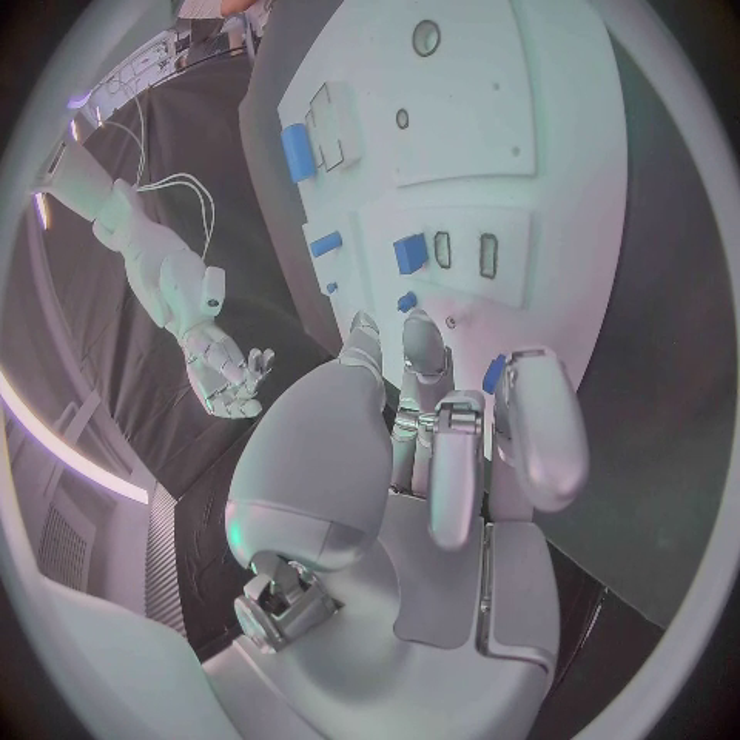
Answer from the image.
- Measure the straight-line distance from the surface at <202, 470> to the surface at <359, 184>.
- 152.3 centimetres
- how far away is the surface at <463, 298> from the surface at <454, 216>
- 5.3 centimetres
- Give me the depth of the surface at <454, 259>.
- 13.9 centimetres
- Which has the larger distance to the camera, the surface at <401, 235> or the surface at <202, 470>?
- the surface at <202, 470>
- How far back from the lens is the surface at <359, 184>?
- 18.0 centimetres
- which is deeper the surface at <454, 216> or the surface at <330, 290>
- the surface at <330, 290>
